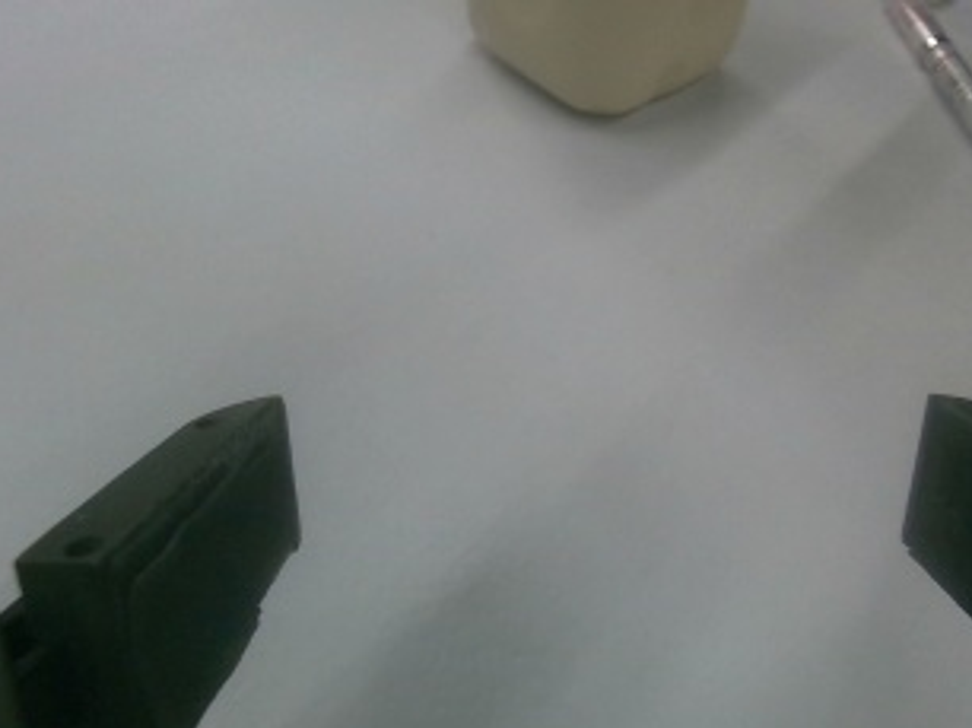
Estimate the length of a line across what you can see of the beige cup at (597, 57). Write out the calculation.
Actual size: about 7.9 cm
Edges: (500, 57), (722, 57)
Size in the image = 722 - 500 = 222 px
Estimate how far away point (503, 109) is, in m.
0.237
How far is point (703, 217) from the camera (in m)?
0.213
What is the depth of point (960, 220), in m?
0.222
